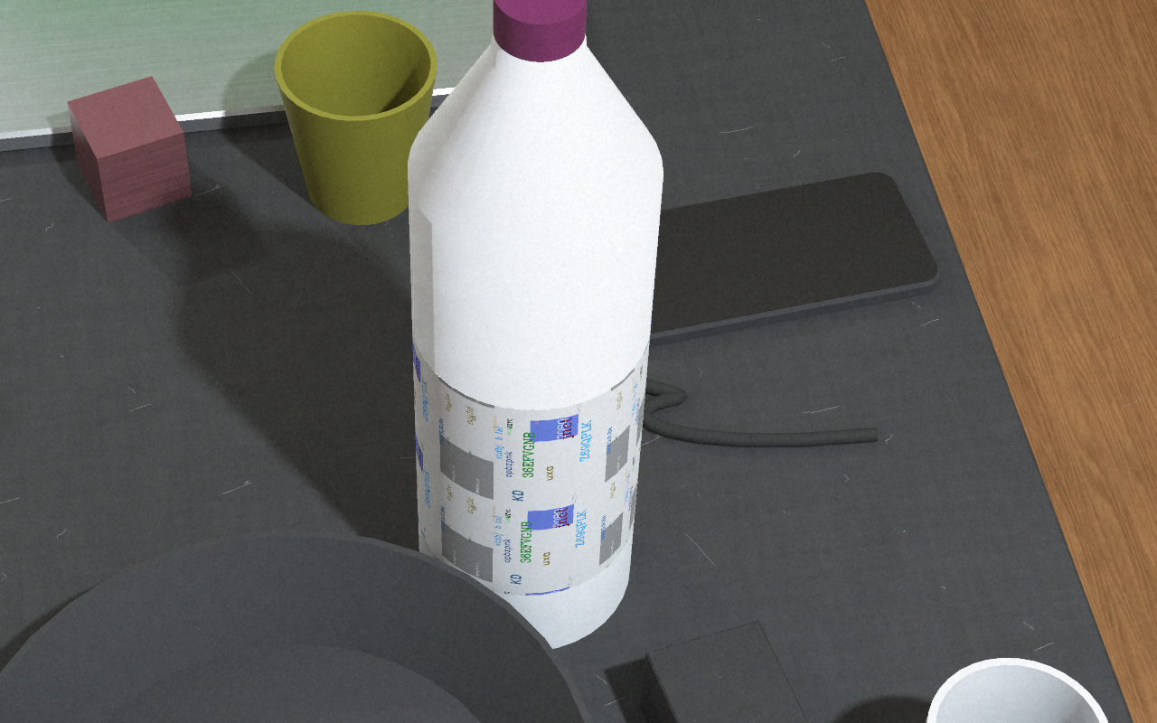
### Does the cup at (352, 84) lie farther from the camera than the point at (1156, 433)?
no

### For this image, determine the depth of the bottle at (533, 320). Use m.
0.810 m

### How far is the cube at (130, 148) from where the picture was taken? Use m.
1.085 m

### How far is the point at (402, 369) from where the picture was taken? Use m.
1.059 m

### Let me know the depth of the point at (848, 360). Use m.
1.072 m

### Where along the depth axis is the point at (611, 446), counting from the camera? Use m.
0.883 m

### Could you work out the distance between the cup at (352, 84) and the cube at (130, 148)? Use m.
0.109 m

